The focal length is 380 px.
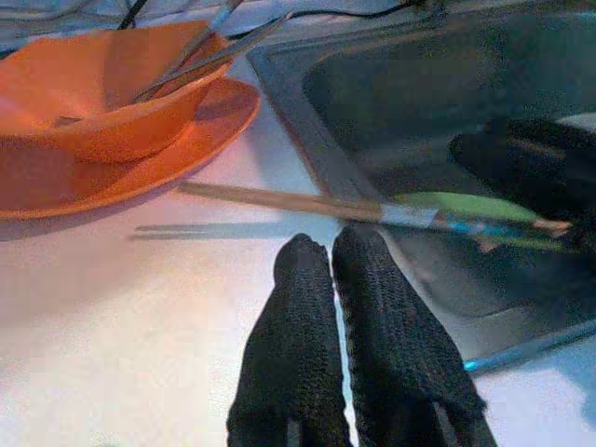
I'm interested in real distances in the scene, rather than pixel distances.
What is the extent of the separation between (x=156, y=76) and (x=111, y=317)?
0.234m

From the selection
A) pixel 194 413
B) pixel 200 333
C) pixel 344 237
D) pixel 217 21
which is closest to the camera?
pixel 344 237

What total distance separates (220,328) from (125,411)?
5.1cm

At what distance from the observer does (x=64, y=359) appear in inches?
6.92

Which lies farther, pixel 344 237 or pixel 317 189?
pixel 317 189

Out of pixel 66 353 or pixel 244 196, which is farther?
pixel 244 196

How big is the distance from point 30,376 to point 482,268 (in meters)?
0.226

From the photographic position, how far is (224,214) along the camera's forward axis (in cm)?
24.0

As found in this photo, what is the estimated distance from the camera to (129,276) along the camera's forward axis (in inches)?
8.22

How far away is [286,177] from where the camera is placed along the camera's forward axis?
0.267m

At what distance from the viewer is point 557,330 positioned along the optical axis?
0.544 feet

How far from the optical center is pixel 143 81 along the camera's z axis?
0.336 m

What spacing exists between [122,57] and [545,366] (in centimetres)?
38.4

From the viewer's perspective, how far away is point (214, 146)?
0.287 m

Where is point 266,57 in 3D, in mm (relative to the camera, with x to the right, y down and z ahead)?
(-40, -195, 432)

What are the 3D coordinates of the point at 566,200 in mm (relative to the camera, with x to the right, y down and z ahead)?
(126, -12, 177)

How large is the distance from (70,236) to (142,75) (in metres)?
0.175

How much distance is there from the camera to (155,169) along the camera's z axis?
27.4cm

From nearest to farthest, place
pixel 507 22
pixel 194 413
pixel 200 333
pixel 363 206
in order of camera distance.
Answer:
pixel 194 413, pixel 200 333, pixel 363 206, pixel 507 22

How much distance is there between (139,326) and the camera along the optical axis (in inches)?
7.32

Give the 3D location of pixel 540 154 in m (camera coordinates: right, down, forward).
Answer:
(0.116, -0.035, 0.181)

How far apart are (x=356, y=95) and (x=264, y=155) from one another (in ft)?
0.793

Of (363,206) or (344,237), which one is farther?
(363,206)
